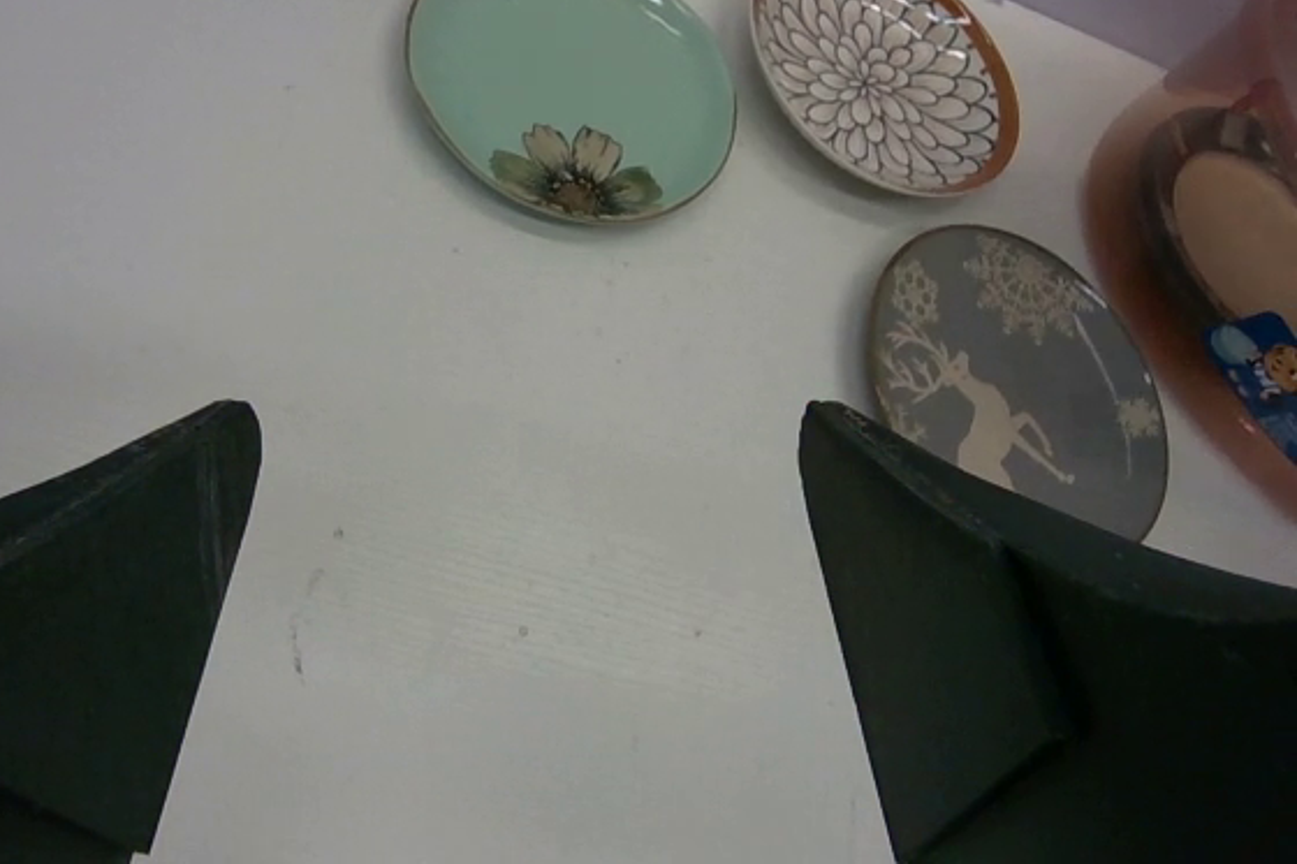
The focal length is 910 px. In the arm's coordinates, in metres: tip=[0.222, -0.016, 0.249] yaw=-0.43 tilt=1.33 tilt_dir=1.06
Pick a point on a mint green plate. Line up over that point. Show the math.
Mint green plate: at (573, 82)
Going straight down, the gripper lands at: (359, 610)
Error right in the picture ≈ 0.094 m
Error up in the picture ≈ 0.293 m
Picture right, in the arm's axes = (cos(yaw), sin(yaw)) = (cos(-0.43), sin(-0.43)) = (0.909, -0.417)
Picture up, in the arm's axes = (-sin(yaw), cos(yaw)) = (0.417, 0.909)
Move = error right × picture right + error up × picture up = 0.094 × (0.909, -0.417) + 0.293 × (0.417, 0.909) = (0.208, 0.227) m
Target = tip + move = (0.222, -0.016) + (0.208, 0.227) = (0.430, 0.211) m
Length of the move = √(0.208² + 0.227²) = 0.308 m
Lined up before moving (within 0.02 m)? 0.308 ≥ 0.02, so no
